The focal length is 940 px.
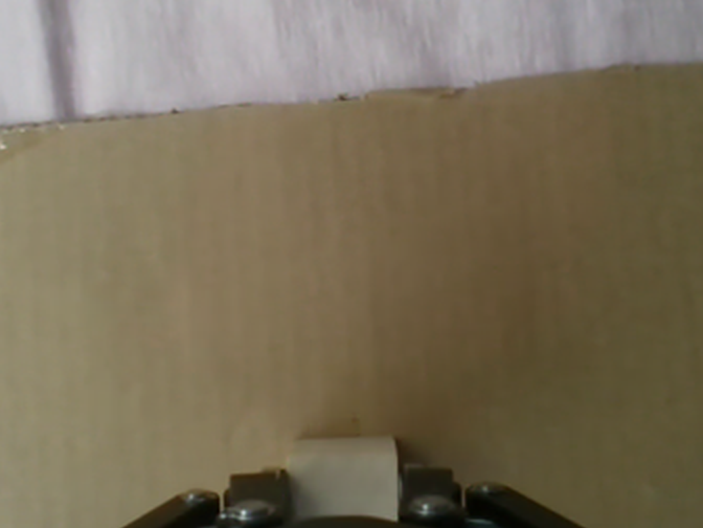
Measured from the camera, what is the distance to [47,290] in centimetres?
29.2

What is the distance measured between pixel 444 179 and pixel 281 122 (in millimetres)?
54

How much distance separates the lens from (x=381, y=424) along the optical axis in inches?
11.36

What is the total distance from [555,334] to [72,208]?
0.505 feet

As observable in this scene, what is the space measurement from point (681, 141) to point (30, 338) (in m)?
0.210

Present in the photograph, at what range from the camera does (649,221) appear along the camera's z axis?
0.957 ft

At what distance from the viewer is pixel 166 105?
0.298 meters

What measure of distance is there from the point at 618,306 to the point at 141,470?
15.3 cm

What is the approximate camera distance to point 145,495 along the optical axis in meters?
0.288

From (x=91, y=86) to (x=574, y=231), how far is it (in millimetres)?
158

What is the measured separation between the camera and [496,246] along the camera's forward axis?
0.956 ft

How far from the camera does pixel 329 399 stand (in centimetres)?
28.9

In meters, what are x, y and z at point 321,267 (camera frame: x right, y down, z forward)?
(-0.009, 0.001, 0.291)

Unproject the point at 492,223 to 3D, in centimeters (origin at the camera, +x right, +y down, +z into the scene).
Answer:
(4.4, -1.3, 29.2)

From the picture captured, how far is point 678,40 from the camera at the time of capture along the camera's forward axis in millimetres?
299

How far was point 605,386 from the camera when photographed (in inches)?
11.37

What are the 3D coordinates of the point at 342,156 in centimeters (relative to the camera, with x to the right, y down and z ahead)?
(-0.3, -3.4, 29.4)

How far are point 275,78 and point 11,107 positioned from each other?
84mm
